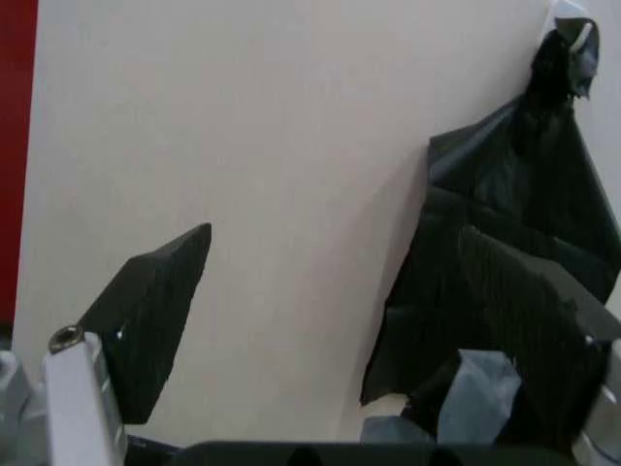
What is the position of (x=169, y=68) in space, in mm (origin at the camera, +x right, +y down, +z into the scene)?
(-167, -150, 371)

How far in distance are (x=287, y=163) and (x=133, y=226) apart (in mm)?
210

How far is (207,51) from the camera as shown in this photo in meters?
0.370

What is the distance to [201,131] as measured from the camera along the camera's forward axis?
0.387 meters

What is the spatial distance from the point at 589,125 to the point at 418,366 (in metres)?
0.336

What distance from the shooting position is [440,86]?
397 mm

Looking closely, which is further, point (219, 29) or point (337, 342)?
point (337, 342)

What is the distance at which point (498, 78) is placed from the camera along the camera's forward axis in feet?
1.310

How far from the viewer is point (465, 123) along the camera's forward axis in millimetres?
407

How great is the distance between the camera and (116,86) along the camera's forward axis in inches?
14.60

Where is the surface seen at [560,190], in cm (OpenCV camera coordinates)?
(32.3, -4.3, 39.6)

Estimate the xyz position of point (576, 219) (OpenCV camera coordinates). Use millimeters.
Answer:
(349, -16, 402)

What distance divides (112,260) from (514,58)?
561 millimetres

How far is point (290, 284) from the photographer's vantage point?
0.435 meters

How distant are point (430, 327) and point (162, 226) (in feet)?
1.203

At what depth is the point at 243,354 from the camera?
0.450 meters

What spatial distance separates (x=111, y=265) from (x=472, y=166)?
471mm

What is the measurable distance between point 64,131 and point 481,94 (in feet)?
1.723

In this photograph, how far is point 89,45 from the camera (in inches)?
14.19
